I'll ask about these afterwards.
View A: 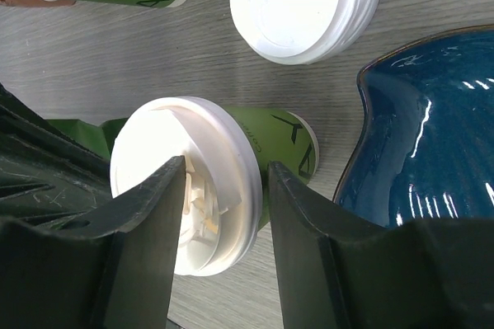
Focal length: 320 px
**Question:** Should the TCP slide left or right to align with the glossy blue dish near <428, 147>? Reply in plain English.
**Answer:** It's right for the glossy blue dish near <428, 147>.

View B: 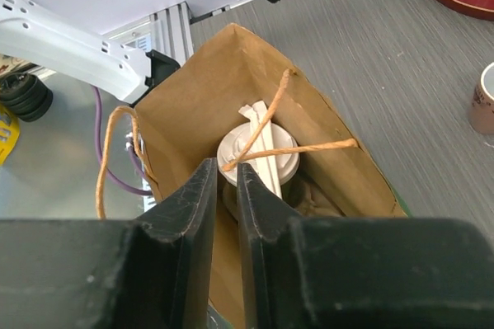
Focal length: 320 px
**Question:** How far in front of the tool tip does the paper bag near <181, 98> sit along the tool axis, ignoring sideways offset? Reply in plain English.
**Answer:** Roughly 12.5 cm.

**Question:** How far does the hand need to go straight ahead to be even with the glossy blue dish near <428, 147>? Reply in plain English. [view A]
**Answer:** The glossy blue dish near <428, 147>: 2.3 cm.

